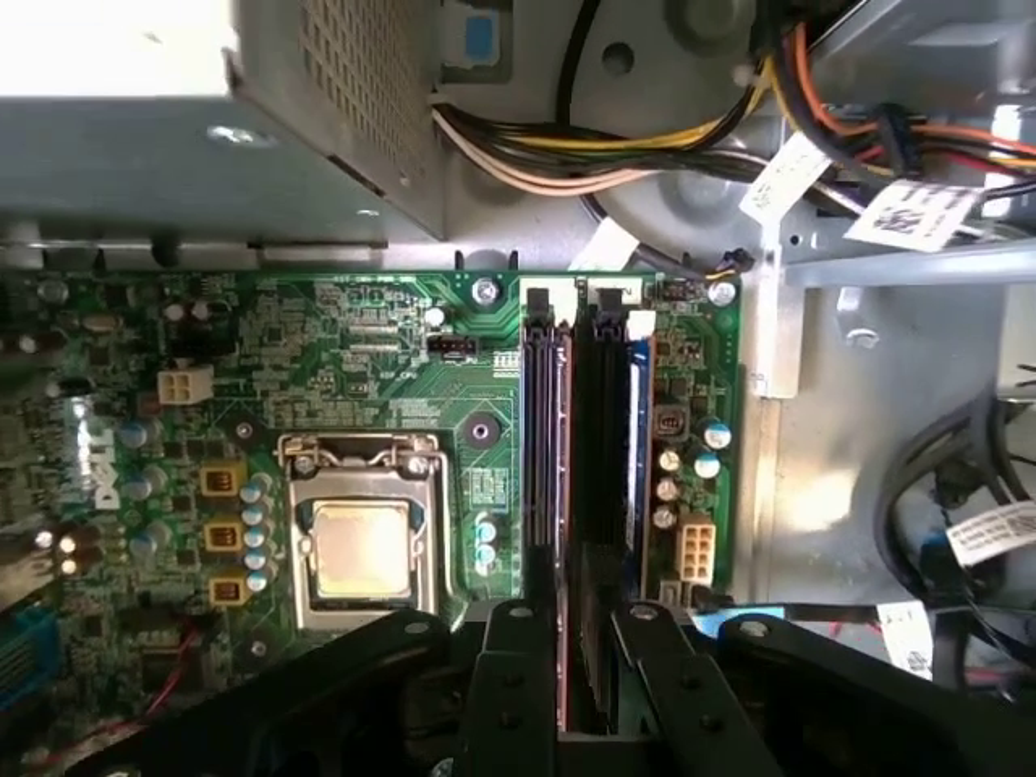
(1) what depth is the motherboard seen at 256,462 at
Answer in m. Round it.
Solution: 0.20 meters.
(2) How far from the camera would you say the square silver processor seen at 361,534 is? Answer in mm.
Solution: 203 millimeters.
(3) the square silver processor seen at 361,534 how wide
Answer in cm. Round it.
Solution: 3 centimeters.
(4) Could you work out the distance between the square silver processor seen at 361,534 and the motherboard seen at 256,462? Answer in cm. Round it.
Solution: 4 centimeters.
